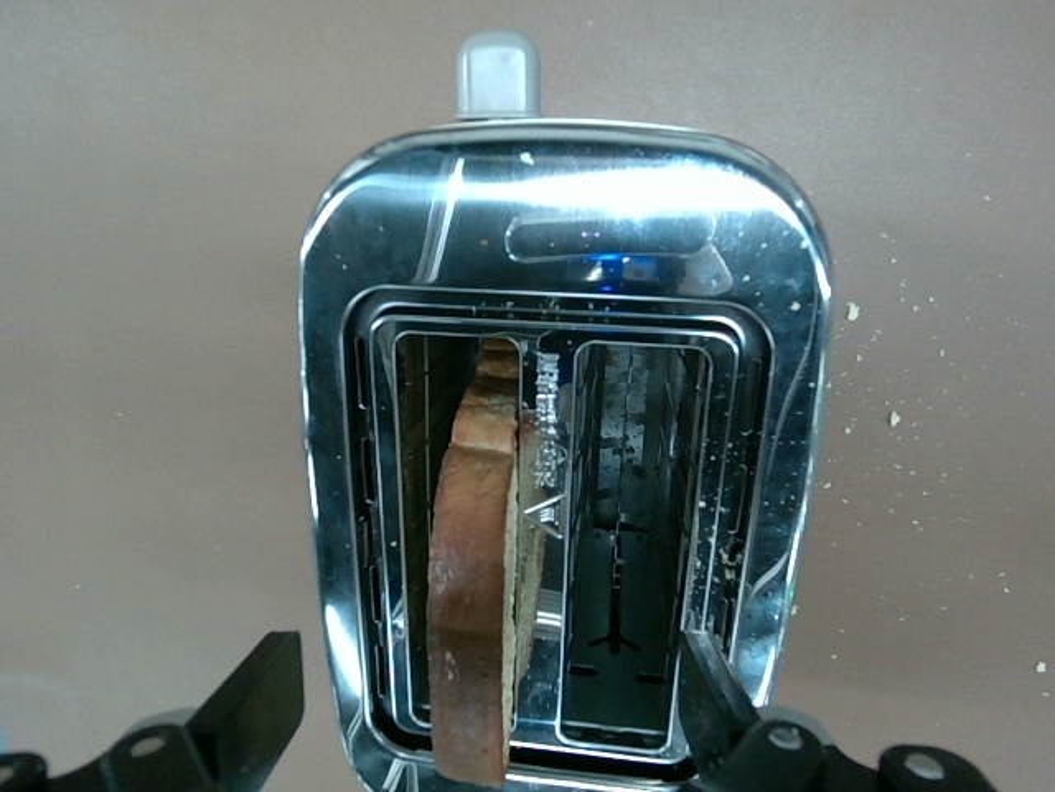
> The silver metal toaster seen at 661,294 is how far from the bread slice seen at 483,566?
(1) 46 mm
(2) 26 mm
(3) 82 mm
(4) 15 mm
3
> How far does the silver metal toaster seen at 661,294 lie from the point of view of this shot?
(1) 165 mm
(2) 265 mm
1
